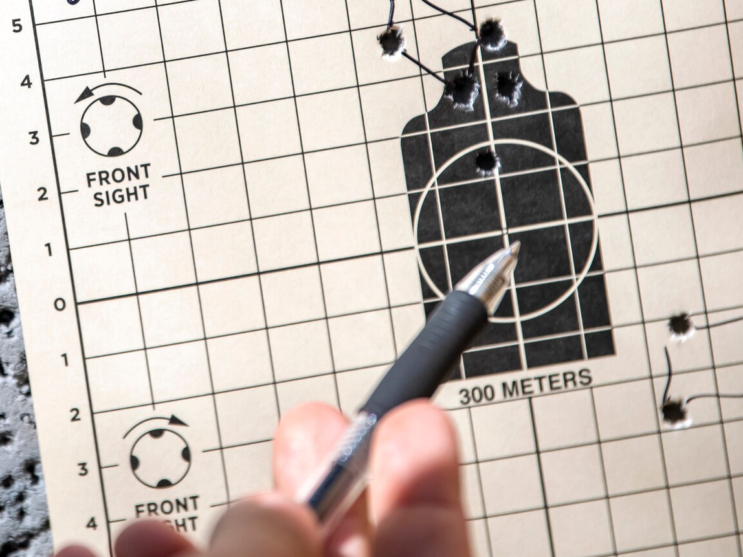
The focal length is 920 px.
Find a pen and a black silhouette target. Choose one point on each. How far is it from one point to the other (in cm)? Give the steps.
Pen: at (411, 380), depth ≈ 17.8 cm
Black silhouette target: at (506, 210), depth ≈ 21.7 cm
Difference across the image ≈ 4.2 cm
Depth difference = 21.7 − 17.8 = 3.9 cm
Distance = √(difference across the image² + depth difference²) = √(4.2² + 3.9²) = 5.7 cm
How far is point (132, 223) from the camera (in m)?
0.216
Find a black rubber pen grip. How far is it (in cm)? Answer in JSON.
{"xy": [431, 354], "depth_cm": 17.9}
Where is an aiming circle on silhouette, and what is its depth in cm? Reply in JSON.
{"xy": [509, 197], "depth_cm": 21.7}
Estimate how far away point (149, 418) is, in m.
0.216
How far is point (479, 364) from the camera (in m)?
0.218
